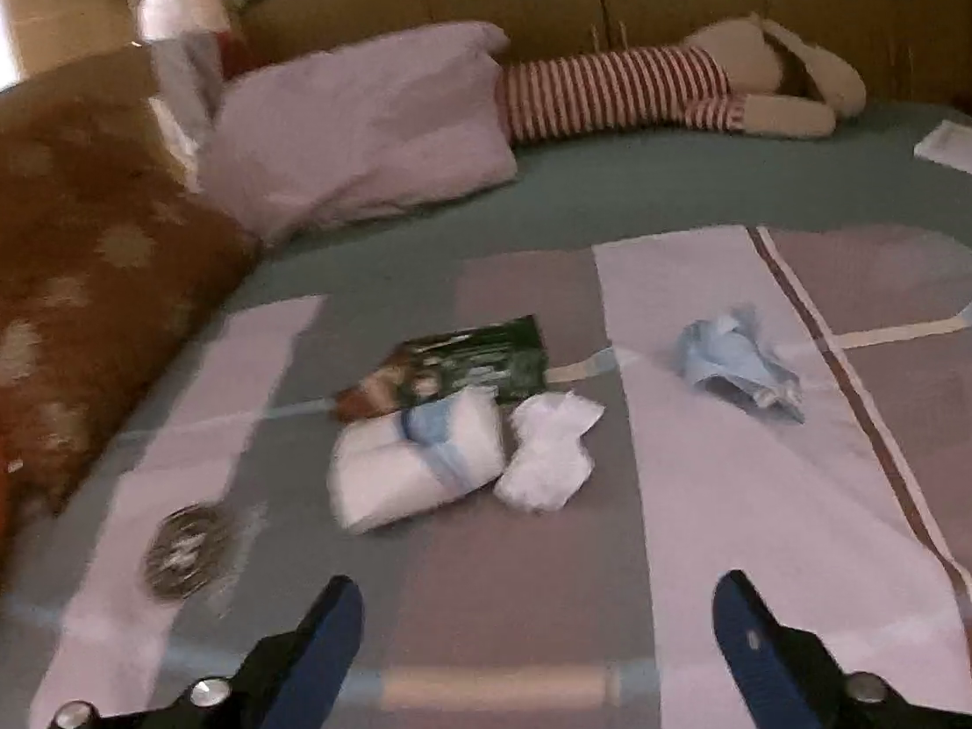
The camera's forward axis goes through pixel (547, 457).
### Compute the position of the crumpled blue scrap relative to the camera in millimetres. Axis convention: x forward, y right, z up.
(280, 105, 44)

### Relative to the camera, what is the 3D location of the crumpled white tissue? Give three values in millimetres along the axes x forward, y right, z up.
(273, 4, -9)

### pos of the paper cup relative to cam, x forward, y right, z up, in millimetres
(264, -62, -18)

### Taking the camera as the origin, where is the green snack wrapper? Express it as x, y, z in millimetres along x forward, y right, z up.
(323, -43, 42)

